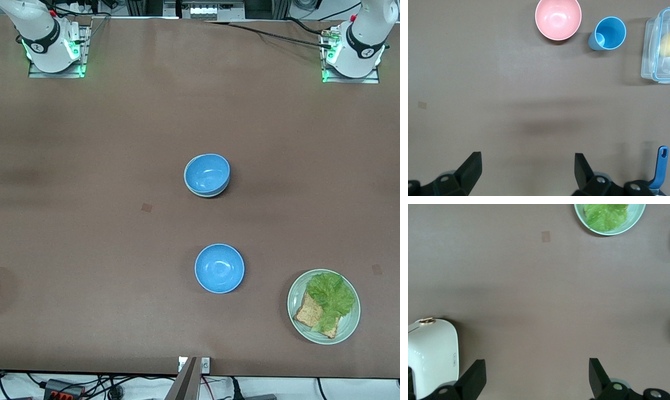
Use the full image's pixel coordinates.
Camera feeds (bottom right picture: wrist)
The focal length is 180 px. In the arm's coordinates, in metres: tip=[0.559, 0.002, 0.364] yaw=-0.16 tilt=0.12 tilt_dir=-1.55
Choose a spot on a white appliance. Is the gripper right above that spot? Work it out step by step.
White appliance: at (430, 356)
Where the gripper would land: (543, 291)
Offset right in the image ~ -0.270 m
Offset up in the image ~ -0.127 m
Image right, in the arm's axes = (cos(yaw), sin(yaw)) = (cos(-0.16), sin(-0.16)) = (0.987, -0.159)
Image up, in the arm's axes = (-sin(yaw), cos(yaw)) = (0.159, 0.987)
Move = offset right * image right + offset up * image up = -0.270 * (0.987, -0.159) + (-0.127) * (0.159, 0.987) = (-0.287, -0.082) m
Goal = tip + move = (0.559, 0.002) + (-0.287, -0.082) = (0.272, -0.080) m
Length of the move = sqrt((-0.287)**2 + (-0.082)**2) = 0.298 m
Lined up (within 0.02 m)? 0.298 >= 0.02, so no
